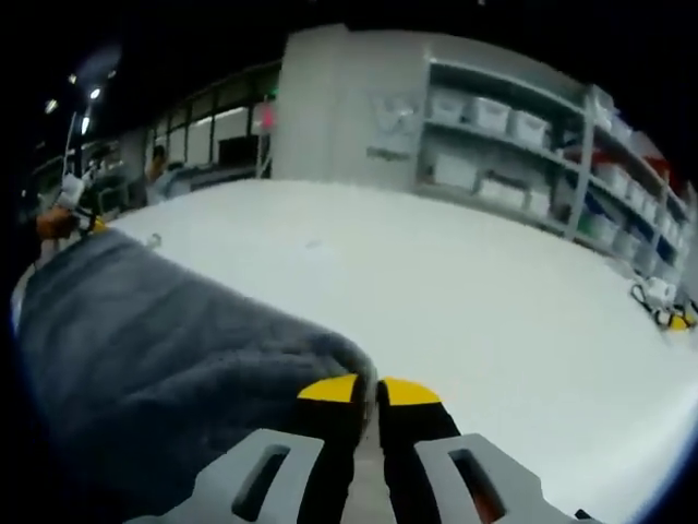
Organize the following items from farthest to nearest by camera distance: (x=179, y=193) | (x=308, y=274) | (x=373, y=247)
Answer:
(x=179, y=193)
(x=373, y=247)
(x=308, y=274)

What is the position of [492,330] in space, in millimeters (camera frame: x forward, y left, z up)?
(170, -109, -48)

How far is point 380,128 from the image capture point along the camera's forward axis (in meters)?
2.087

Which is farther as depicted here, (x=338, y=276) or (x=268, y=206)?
(x=268, y=206)

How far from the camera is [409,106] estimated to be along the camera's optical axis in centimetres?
190.8

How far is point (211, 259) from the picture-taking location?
0.228 metres

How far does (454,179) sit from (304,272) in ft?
6.539

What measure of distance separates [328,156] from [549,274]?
245.9 cm

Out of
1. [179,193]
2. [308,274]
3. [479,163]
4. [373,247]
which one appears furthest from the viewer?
[479,163]

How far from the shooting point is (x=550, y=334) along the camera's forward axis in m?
0.164

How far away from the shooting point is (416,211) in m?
0.525

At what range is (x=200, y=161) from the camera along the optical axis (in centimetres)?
331.8

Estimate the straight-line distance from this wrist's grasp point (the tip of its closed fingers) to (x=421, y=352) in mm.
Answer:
33

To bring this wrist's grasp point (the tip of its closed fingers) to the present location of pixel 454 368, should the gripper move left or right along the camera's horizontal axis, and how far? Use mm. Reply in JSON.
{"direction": "right", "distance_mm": 48}

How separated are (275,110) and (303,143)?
599 millimetres

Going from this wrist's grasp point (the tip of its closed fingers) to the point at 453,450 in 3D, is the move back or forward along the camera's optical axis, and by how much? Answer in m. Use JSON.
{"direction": "back", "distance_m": 0.073}

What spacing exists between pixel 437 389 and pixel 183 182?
7.763ft

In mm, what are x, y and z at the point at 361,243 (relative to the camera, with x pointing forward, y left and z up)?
(305, 2, 38)

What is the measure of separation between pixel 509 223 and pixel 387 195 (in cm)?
40.2

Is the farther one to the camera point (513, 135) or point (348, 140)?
point (348, 140)

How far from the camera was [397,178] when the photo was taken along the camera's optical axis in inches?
89.49

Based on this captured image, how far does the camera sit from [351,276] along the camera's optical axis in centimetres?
22.7

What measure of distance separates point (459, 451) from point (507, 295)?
0.215m

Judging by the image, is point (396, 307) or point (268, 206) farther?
point (268, 206)

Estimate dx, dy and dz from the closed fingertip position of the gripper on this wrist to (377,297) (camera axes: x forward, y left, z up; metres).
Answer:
(0.072, -0.001, 0.034)

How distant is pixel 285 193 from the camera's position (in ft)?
1.934

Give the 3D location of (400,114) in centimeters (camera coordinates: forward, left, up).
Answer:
(196.8, -38.6, 163.8)
